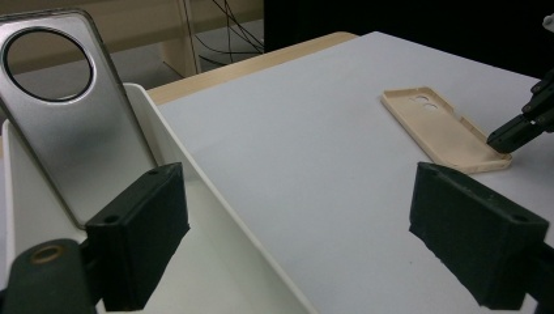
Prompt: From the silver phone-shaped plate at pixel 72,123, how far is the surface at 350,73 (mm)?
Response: 401 millimeters

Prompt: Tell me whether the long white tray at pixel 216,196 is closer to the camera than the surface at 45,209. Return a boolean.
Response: true

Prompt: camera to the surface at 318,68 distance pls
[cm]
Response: 49.7 centimeters

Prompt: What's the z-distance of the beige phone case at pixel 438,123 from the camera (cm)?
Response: 36.9 centimeters

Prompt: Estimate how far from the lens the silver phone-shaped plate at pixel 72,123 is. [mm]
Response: 225 millimeters

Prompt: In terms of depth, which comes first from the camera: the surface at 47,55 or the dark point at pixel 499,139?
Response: the dark point at pixel 499,139

